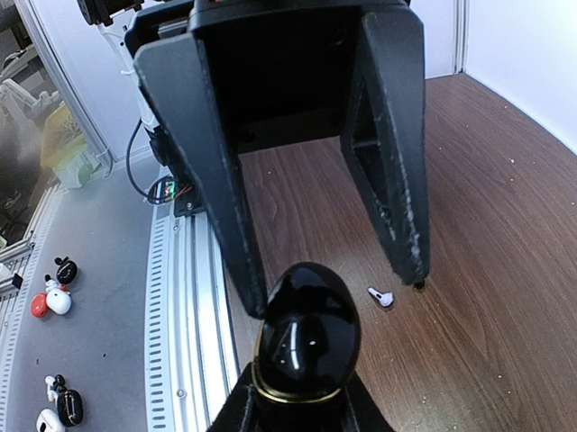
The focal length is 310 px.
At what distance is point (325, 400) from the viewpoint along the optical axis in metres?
0.060

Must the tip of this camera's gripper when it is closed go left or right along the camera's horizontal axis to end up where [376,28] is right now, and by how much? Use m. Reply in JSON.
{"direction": "right", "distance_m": 0.022}

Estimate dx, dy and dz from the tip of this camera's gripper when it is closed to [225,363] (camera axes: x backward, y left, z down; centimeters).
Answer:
(-23.6, 8.1, 12.3)

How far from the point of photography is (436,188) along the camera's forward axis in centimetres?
44.6

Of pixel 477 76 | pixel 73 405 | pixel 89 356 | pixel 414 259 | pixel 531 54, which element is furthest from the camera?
pixel 477 76

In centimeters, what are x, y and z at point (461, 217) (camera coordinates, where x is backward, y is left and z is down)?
(-40.1, -24.5, 0.5)

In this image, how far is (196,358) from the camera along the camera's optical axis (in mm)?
336

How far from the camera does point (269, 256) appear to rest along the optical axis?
0.424 metres

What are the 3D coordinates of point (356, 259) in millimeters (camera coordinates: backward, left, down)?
(-393, -83, 60)

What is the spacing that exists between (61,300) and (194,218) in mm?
286

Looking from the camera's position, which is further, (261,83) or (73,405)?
(73,405)

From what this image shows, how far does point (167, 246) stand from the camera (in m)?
0.471

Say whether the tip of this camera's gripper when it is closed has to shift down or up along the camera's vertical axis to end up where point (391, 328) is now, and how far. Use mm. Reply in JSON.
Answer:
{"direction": "down", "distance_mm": 76}

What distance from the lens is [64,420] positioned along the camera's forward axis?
26.6 cm

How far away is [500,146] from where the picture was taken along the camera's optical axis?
0.483 m

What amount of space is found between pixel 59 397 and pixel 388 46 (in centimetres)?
51.4

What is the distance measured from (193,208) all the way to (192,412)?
32.9cm

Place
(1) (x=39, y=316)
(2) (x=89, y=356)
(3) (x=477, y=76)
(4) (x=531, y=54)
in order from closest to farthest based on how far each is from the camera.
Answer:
(2) (x=89, y=356), (1) (x=39, y=316), (4) (x=531, y=54), (3) (x=477, y=76)

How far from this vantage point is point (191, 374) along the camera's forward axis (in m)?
0.322

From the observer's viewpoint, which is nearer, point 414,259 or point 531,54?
point 414,259

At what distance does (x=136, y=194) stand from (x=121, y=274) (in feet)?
0.677

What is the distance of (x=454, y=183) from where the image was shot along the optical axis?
44.6 cm

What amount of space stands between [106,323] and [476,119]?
0.788 meters

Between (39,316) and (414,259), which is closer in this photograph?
(414,259)

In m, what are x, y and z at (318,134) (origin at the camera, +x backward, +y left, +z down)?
(-0.130, -0.011, -0.035)

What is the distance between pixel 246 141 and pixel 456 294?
32.4 cm

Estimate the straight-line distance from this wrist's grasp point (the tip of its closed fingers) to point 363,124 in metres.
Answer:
0.092
